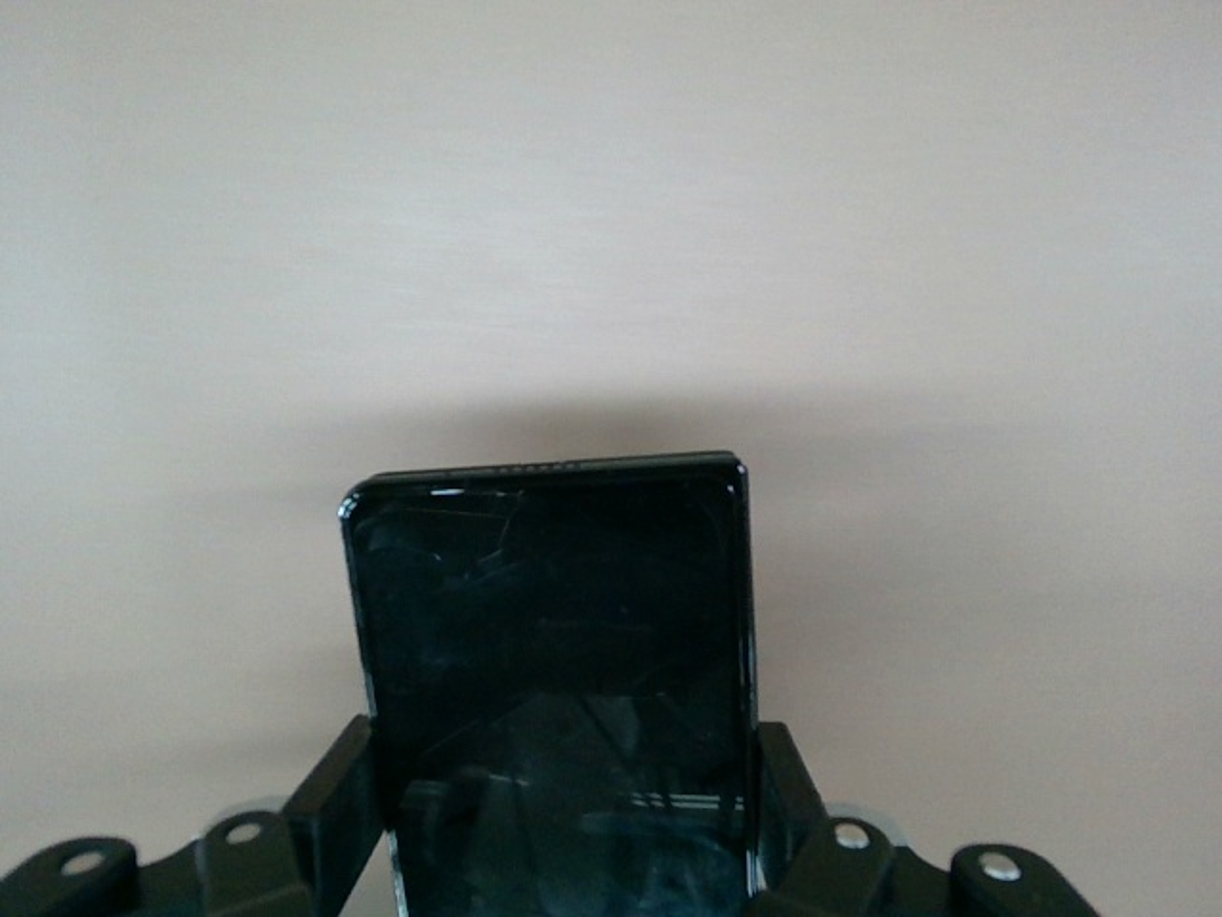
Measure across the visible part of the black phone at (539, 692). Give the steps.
Actual span ≈ 7.1 cm
Edges: (369, 701), (754, 682)
Span in pixels = √((754 - 369)² + (701 - 682)²) = 385 px
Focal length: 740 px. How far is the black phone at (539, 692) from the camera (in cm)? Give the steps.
Distance = focal length · actual span / span in pixels = 740 · 7.1 / 385 = 13.6 cm
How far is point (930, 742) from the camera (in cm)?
23.7
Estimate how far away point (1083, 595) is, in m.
0.23
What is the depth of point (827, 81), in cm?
20.2
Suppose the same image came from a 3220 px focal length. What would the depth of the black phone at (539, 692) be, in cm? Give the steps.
Distance = focal length · actual span / span in pixels = 3220 · 7.1 / 385 = 59.4 cm
